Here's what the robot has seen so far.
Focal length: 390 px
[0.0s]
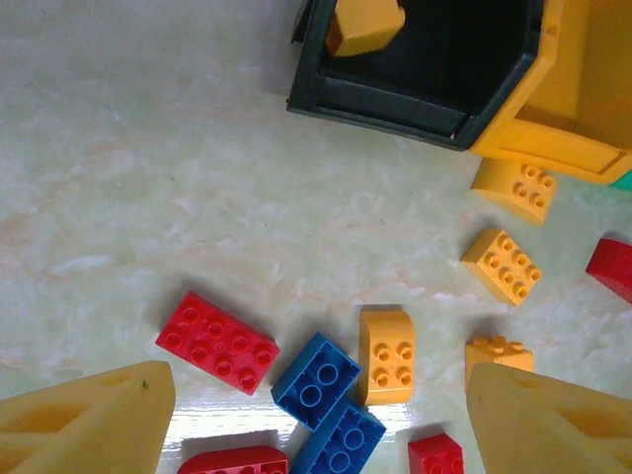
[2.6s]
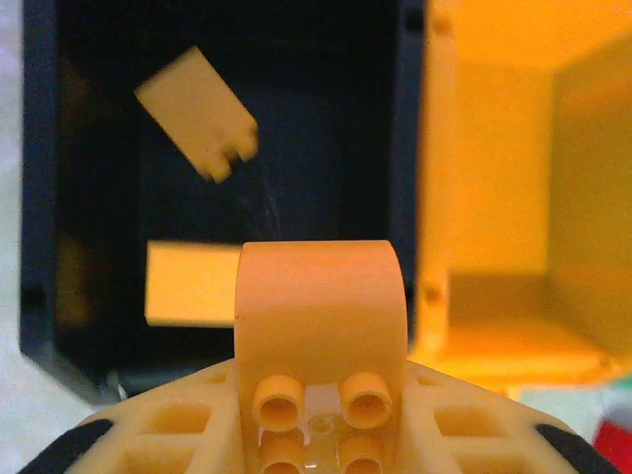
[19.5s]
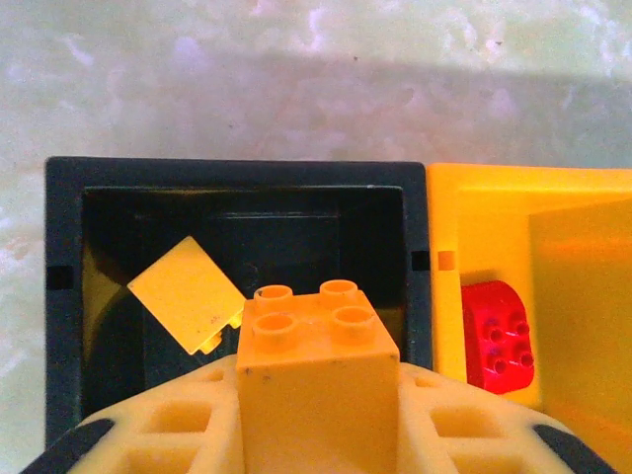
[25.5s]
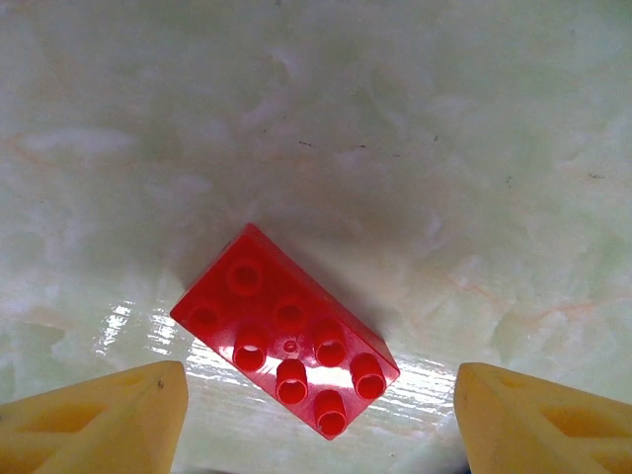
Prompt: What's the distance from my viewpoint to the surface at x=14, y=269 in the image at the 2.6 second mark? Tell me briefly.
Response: 7.1 in, roughly.

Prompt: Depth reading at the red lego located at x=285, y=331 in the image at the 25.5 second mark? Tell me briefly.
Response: 4.3 in, roughly.

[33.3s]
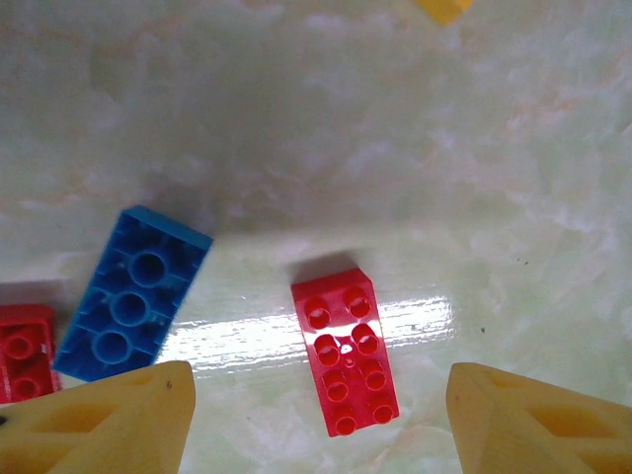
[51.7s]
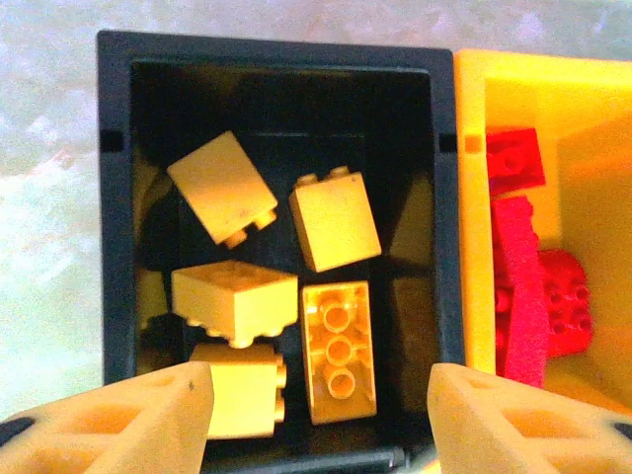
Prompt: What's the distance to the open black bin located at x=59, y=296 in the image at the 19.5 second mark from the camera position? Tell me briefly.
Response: I'd say 4.3 in.

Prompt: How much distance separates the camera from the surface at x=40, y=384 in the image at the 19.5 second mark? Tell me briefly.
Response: Around 6.9 in.

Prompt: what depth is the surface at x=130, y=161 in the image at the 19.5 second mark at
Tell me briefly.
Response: Somewhere near 4.5 in.

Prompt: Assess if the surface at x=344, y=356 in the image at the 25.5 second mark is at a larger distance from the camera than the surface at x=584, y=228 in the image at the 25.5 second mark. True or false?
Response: false

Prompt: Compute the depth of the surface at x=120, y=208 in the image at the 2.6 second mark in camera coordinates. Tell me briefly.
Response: About 6.4 in from the camera.

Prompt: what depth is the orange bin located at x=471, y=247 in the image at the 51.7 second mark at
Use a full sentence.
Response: The orange bin located at x=471, y=247 in the image at the 51.7 second mark sits about 5.4 in away.

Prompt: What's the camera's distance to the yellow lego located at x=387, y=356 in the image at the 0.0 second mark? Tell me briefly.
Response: About 9.7 in from the camera.

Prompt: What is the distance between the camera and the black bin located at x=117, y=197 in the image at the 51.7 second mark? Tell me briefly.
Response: It's 4.7 in away.

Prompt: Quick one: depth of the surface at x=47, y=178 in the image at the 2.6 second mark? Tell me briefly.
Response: Around 4.3 in.

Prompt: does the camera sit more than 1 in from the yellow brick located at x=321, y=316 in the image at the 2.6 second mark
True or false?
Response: true

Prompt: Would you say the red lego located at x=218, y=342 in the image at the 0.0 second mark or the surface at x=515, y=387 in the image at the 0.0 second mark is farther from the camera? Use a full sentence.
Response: I'd go with the red lego located at x=218, y=342 in the image at the 0.0 second mark.

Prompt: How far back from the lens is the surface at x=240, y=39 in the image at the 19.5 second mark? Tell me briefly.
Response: Estimated at 8.0 in.

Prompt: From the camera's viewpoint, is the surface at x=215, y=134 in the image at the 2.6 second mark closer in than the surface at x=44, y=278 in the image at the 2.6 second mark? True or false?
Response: false

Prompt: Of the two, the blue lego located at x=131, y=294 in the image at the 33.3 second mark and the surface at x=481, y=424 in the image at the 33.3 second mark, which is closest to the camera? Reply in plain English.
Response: the surface at x=481, y=424 in the image at the 33.3 second mark

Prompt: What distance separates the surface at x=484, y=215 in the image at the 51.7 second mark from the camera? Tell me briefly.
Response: 5.5 in.

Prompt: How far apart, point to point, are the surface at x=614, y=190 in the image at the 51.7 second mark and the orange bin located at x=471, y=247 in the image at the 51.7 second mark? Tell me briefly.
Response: Somewhere around 4.6 in.

